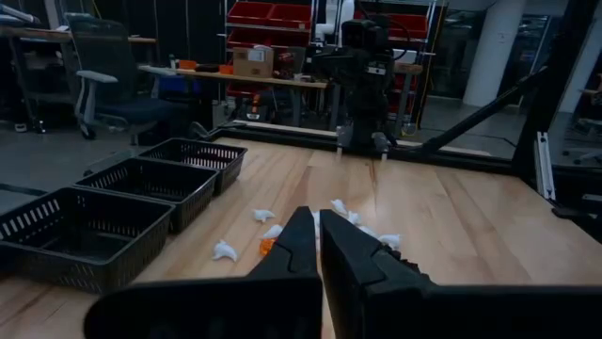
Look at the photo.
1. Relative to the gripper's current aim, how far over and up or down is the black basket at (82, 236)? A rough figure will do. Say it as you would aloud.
Left two hundred seventy-nine millimetres, down one hundred forty-three millimetres
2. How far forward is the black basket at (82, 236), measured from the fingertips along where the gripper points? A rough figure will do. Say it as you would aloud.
Two hundred twenty millimetres
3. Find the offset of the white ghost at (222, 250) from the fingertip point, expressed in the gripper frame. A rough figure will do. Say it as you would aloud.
Left one hundred four millimetres, down one hundred fifty millimetres, forward two hundred four millimetres
